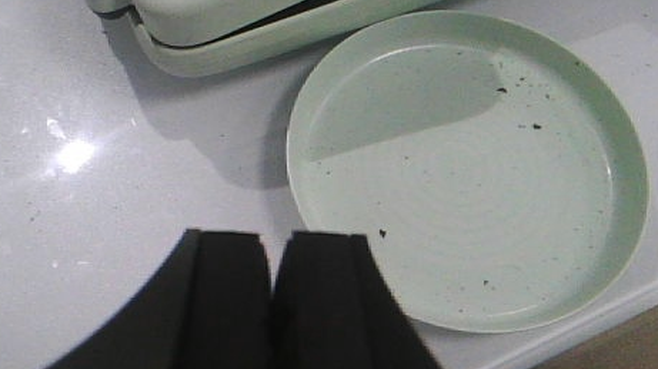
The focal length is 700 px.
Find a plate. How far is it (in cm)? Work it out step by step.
Location: (454, 137)
Edges: (334, 48), (607, 284)
Span in pixels = sqrt((607 - 334)**2 + (284 - 48)**2) = 361 px
Real span ~ 18.6 cm
Depth = focal length * real span / span in pixels = 700 * 18.6 / 361 = 36.1 cm
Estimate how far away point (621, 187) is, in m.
0.377
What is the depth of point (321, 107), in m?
0.404
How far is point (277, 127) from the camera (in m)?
0.406
